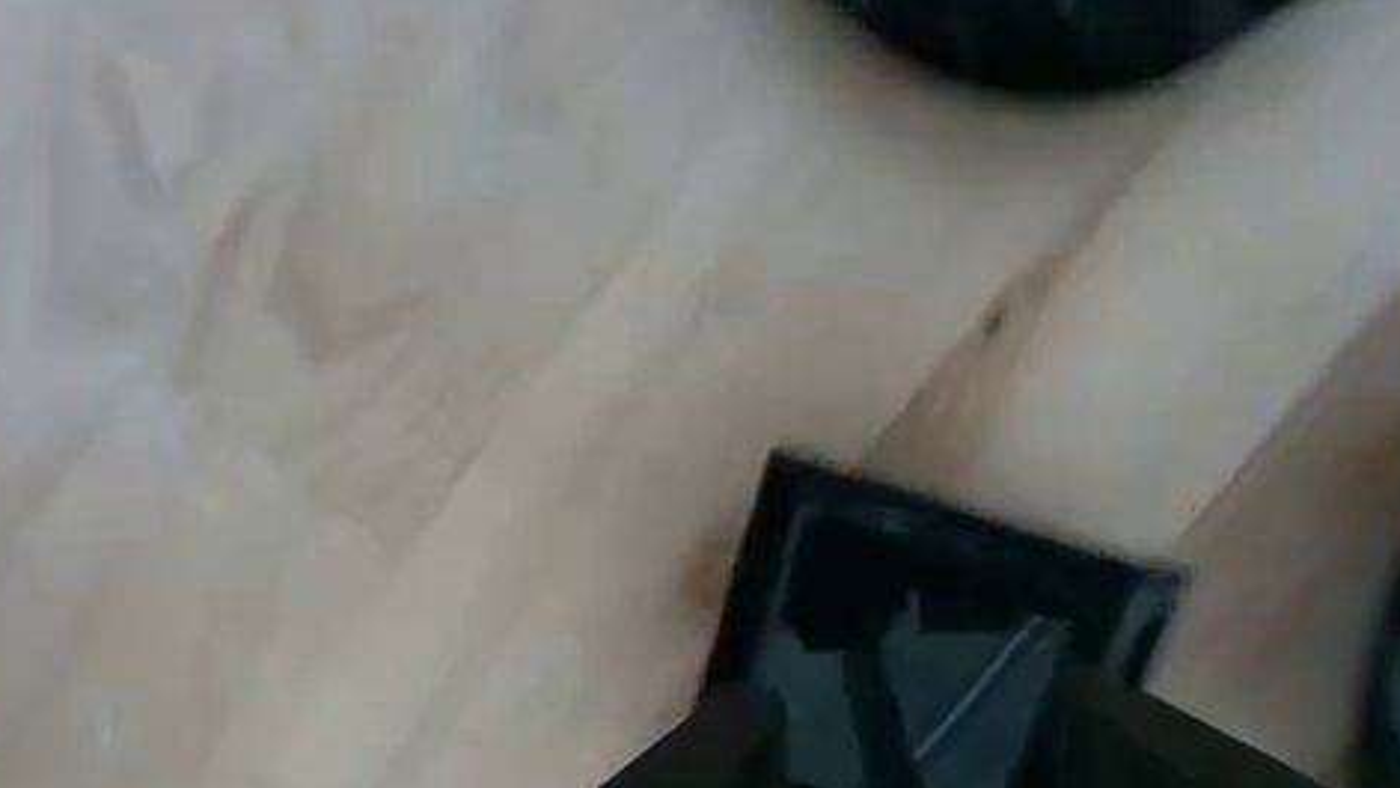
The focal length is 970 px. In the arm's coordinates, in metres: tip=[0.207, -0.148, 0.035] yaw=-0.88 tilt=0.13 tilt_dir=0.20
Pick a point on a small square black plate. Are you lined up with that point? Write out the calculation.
Small square black plate: pixel (911, 614)
Where the gripper would land: (881, 621)
Gap right in the image ≈ 0.004 m
Gap up in the image ≈ 0.002 m
Image right, in the arm's axes = (cos(yaw), sin(yaw)) = (cos(-0.88), sin(-0.88)) = (0.637, -0.771)
Image up, in the arm's axes = (-sin(yaw), cos(yaw)) = (0.771, 0.637)
Move = gap right × image right + gap up × image up = 0.004 × (0.637, -0.771) + 0.002 × (0.771, 0.637) = (0.004, -0.002) m
New position = tip + move = (0.207, -0.148) + (0.004, -0.002) = (0.211, -0.150) m
Distance to move = √(0.004² + (-0.002)²) = 0.004 m
Lined up (within 0.02 m)? 0.004 < 0.02, so yes
